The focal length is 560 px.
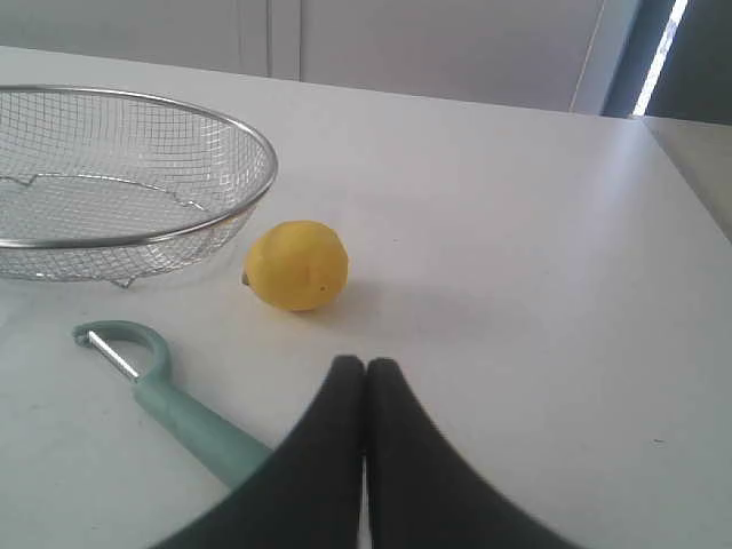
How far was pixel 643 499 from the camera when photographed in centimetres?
27.8

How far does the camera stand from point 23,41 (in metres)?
1.08

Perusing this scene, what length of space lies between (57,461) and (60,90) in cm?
32.3

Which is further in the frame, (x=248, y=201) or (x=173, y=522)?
(x=248, y=201)

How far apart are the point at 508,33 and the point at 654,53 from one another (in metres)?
0.24

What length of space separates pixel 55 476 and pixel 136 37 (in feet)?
3.21

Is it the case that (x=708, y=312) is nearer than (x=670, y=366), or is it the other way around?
(x=670, y=366)

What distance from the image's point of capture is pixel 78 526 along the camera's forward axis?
0.25 m

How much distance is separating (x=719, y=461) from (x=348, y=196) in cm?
32.4

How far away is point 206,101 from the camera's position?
0.65m

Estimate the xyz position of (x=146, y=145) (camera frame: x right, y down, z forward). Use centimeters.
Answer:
(-18.4, -8.8, 47.9)

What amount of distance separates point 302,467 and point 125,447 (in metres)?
0.24

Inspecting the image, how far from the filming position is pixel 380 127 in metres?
0.62

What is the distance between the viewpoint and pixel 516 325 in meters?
0.38

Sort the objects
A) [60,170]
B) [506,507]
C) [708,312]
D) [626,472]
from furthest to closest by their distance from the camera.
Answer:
[60,170] > [708,312] > [626,472] > [506,507]

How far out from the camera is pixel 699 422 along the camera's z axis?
319 millimetres

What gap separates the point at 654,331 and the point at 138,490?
1.069 ft

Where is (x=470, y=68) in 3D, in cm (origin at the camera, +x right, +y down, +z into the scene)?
(19.3, -33.3, 103.4)

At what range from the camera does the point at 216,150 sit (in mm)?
452

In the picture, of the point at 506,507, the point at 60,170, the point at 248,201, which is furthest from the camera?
the point at 60,170

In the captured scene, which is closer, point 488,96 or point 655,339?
point 655,339

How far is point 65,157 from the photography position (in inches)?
18.81

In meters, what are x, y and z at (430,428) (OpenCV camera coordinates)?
(0.010, 0.027, 0.085)
